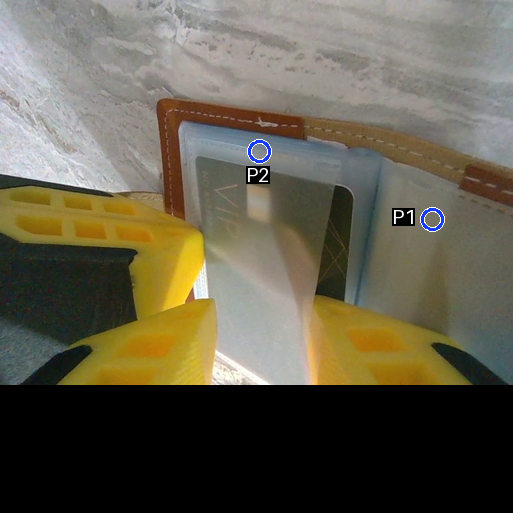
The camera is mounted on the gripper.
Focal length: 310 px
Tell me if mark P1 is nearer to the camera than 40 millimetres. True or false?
false

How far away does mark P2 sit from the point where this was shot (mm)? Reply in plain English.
I'd say 87 millimetres.

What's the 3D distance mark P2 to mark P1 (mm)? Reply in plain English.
Around 46 millimetres, point to point.

